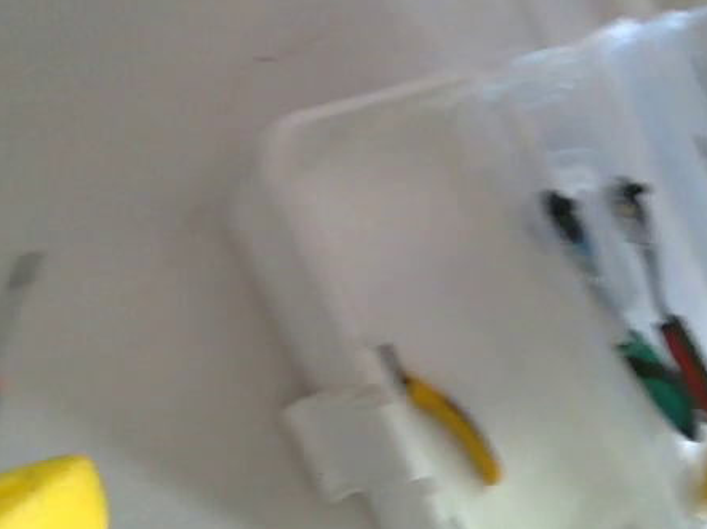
depth reading for point (275, 288): 11.3 in
point (474, 366) z-depth: 14.0 in
real distance point (112, 509) to point (375, 376): 4.5 in
direct distance point (474, 366)–point (685, 133): 7.0 in
depth reading for point (375, 376): 9.6 in
point (112, 509) depth (from camera): 9.9 in
camera range to point (685, 133): 13.2 in
